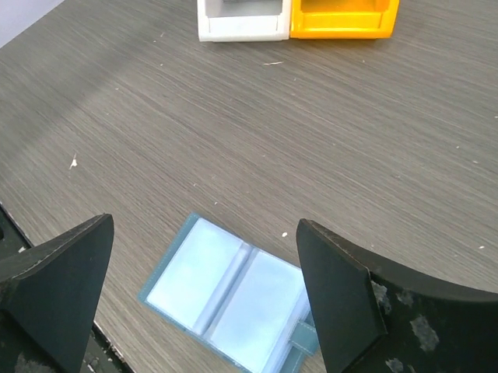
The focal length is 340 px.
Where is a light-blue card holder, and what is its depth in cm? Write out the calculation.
Pixel: (226, 291)
Edges: (211, 348), (270, 255)
Size in the image = √((270 - 211)² + (348 - 255)²) = 110 px
Physical size ≈ 9.7 cm
Depth = focal length × physical size / size in the image = 340 × 9.7 / 110 = 30.0 cm
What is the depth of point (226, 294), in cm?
30.9
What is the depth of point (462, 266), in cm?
29.5
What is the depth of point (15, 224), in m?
0.41
